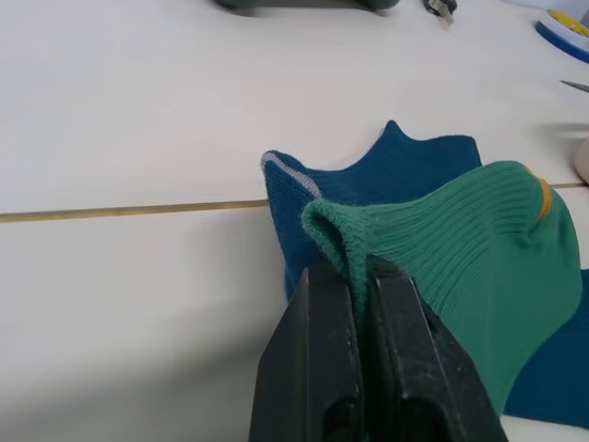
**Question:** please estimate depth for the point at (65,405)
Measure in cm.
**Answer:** ~11.5 cm

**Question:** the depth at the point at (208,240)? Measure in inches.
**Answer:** ~6.5 in

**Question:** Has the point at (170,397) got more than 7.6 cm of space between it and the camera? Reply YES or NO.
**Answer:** YES

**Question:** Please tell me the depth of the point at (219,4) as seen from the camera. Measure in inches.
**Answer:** ~12.4 in

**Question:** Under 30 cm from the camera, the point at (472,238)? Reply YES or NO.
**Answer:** YES

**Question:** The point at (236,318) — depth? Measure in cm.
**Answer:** ~14.4 cm

